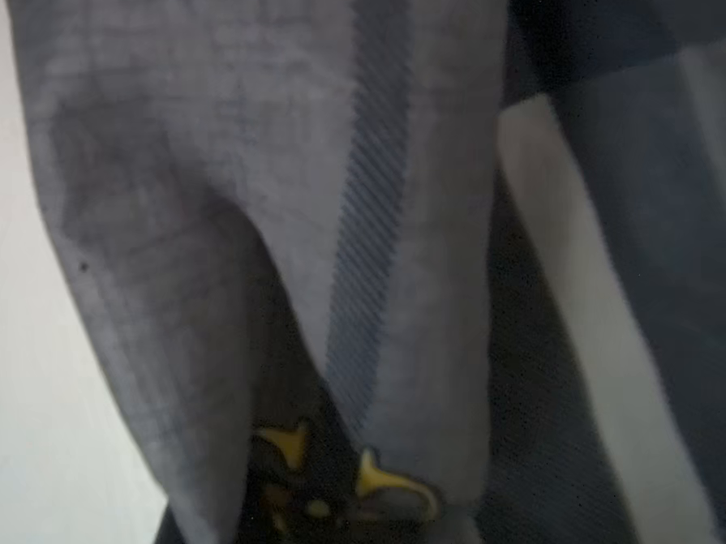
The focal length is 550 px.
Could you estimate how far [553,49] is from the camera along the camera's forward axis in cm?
12.0

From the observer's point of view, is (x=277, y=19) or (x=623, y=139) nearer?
(x=277, y=19)

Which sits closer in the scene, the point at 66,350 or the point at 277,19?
the point at 277,19

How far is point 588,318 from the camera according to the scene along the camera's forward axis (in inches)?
5.10

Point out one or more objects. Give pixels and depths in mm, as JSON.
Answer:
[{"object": "pillowcase", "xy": [231, 40], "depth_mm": 63}]

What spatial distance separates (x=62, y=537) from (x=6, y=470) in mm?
25

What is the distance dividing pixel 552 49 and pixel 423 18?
0.061 metres

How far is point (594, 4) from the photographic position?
0.386 ft

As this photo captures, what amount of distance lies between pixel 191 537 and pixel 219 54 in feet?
0.189

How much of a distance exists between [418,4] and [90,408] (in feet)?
0.439

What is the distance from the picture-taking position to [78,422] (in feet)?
0.486

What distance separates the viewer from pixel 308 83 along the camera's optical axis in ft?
0.215

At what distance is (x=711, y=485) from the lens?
0.430 feet

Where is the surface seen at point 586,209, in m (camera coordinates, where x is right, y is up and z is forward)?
(0.042, 0.013, 0.126)

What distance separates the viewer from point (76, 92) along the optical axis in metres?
0.063

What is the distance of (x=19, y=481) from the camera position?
0.152 m

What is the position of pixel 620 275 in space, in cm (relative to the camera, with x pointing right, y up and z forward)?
(4.8, 0.1, 12.8)

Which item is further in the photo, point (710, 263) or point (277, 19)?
point (710, 263)
